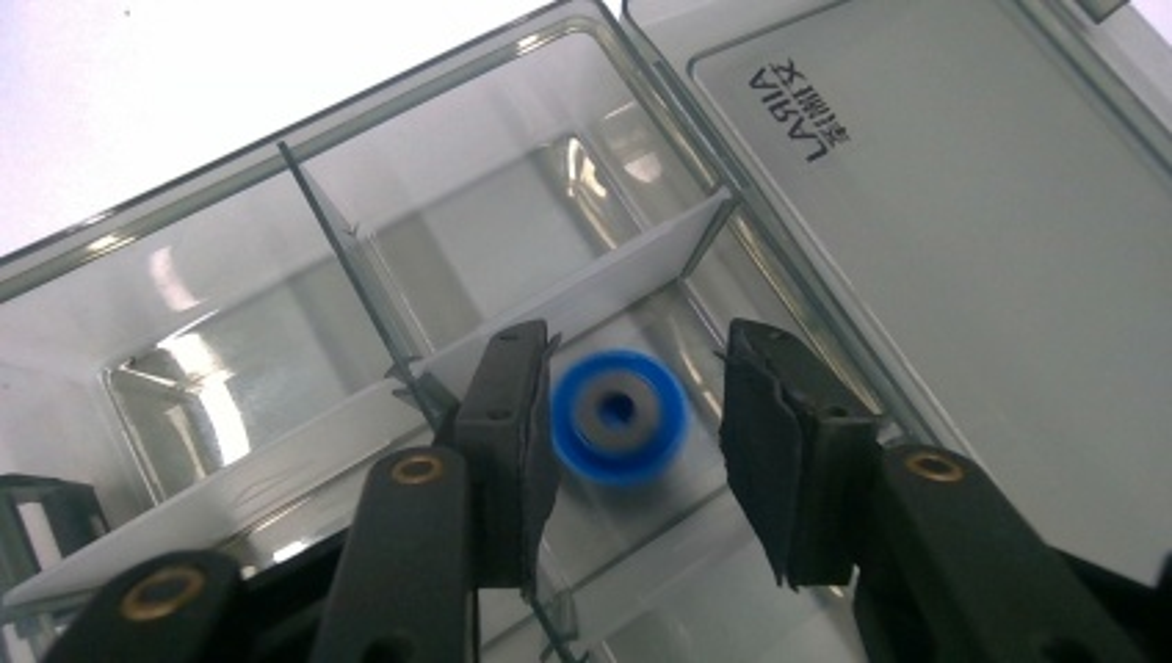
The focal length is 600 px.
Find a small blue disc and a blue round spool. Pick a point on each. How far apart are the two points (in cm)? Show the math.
Small blue disc: at (617, 407), depth: about 12.4 cm
Blue round spool: at (612, 468), depth: about 12.0 cm
Difference in the image plane: about 1.2 cm
Depth difference = 12.4 - 12.0 = 0.4 cm
Straight-line distance = sqrt(difference in the image plane^2 + depth difference^2) = sqrt(1.2^2 + 0.4^2) = 1.3 cm
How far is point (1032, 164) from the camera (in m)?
0.154
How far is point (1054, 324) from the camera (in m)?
0.143
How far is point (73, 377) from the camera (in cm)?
13.2
